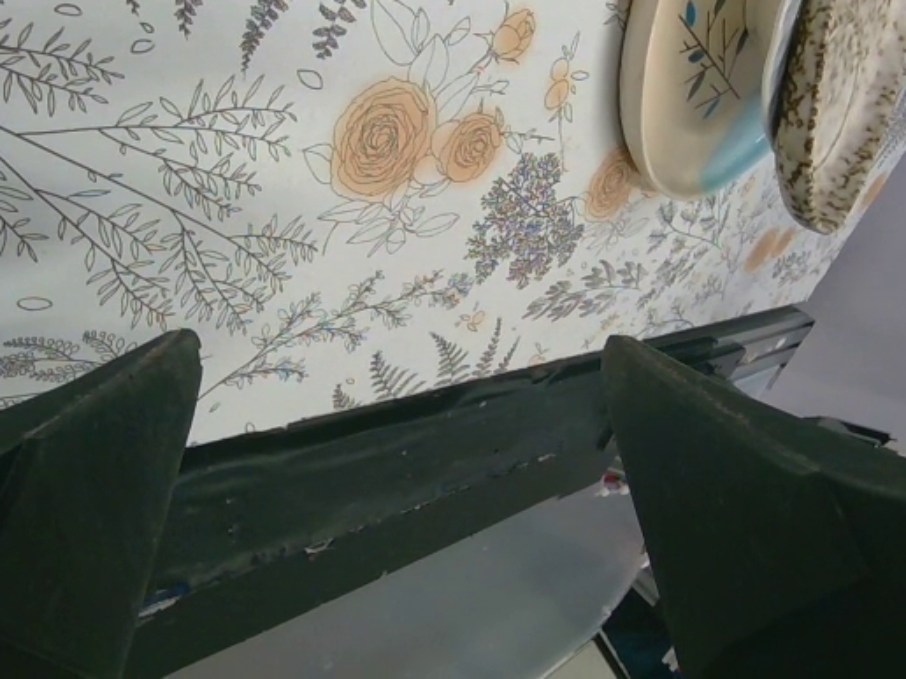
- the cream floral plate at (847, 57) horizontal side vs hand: right
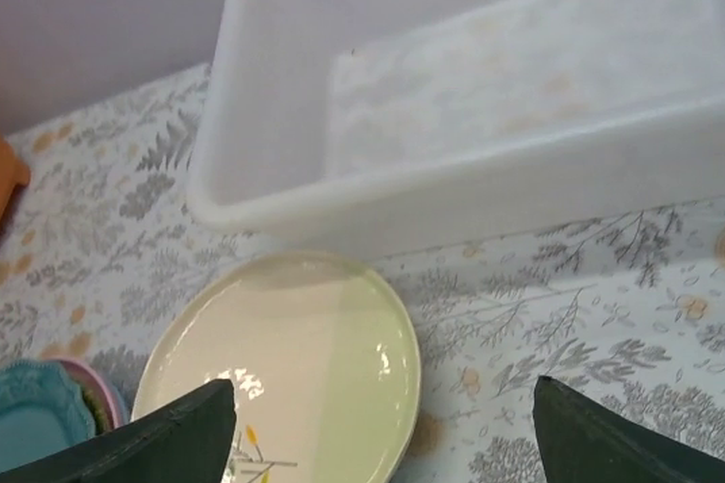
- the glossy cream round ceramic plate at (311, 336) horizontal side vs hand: left
